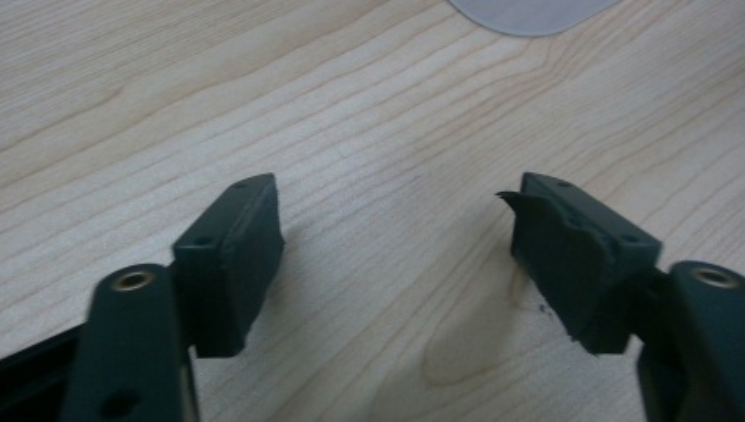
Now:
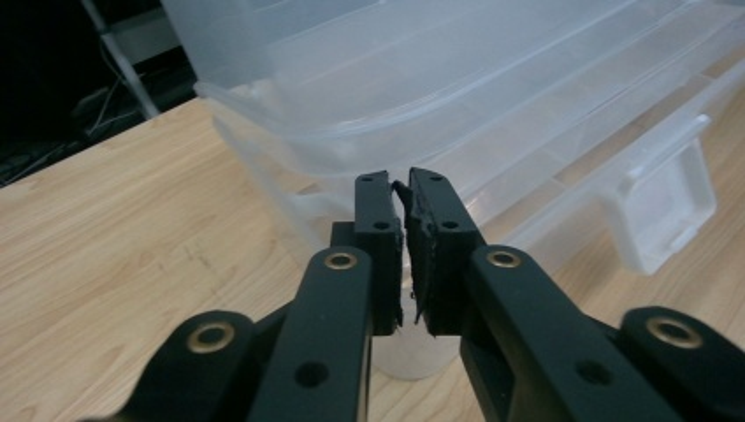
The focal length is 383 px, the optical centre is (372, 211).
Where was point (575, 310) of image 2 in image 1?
on the gripper
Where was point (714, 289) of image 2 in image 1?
out of view
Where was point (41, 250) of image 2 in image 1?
out of view
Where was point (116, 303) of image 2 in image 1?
out of view
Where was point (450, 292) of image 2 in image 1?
on the gripper
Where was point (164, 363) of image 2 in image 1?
on the gripper
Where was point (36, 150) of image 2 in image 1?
out of view
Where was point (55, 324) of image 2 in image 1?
out of view
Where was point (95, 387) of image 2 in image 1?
out of view
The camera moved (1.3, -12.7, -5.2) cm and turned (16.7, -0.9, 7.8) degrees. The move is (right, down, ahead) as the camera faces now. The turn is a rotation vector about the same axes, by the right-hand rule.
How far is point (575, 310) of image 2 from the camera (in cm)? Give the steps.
In image 1: it moves with the camera, so can't triangulate
Depth by eye ≈ 6.3 cm
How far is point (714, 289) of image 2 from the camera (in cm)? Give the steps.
In image 1: out of view, so can't triangulate
Depth by eye ≈ 23.2 cm
